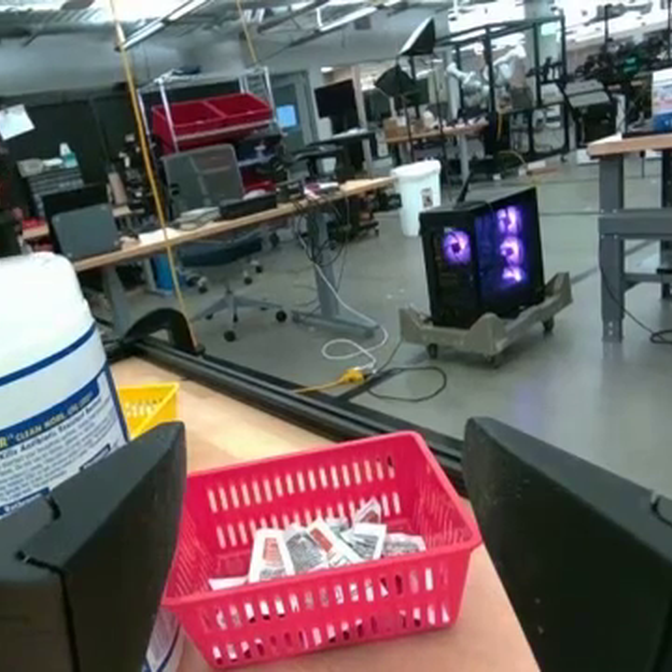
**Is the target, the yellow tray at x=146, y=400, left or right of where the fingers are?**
left

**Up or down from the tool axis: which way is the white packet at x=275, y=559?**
down

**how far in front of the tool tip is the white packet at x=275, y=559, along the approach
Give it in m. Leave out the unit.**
0.172

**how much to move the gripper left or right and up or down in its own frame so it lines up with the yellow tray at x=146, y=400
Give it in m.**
left by 0.114, then down by 0.184

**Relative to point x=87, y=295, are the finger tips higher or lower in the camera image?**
Lower

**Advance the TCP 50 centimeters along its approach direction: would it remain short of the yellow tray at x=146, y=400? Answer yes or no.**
No

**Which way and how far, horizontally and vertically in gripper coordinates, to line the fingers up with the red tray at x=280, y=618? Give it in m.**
left by 0.002, then down by 0.168

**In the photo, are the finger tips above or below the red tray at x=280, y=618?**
Above

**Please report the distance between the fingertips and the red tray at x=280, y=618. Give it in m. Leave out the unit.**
0.209

